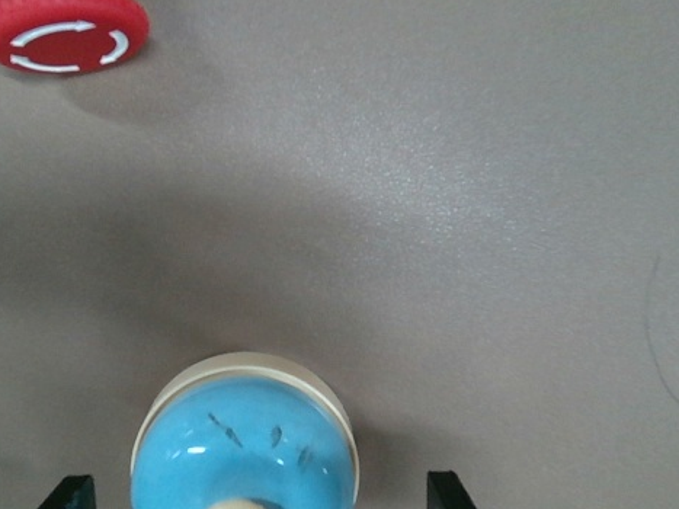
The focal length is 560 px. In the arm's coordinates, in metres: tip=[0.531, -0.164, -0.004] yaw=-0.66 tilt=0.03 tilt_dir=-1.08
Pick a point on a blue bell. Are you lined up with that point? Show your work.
Blue bell: at (244, 495)
Spot straight below the gripper: (261, 483)
Gap right in the image ≈ -0.002 m
Gap up in the image ≈ 0.015 m (as if seen from straight overhead; perspective puts the point's pixel below the landing spot)
Image right, in the arm's axes = (cos(yaw), sin(yaw)) = (cos(-0.66), sin(-0.66)) = (0.790, -0.613)
Image up, in the arm's axes = (-sin(yaw), cos(yaw)) = (0.613, 0.790)
Move = gap right * image right + gap up * image up = -0.002 * (0.790, -0.613) + 0.015 * (0.613, 0.790) = (0.008, 0.013) m
Goal = tip + move = (0.531, -0.164) + (0.008, 0.013) = (0.539, -0.151) m
Length of the move = sqrt(0.008^2 + 0.013^2) = 0.015 m
Lined up (within 0.02 m)? 0.015 < 0.02, so yes
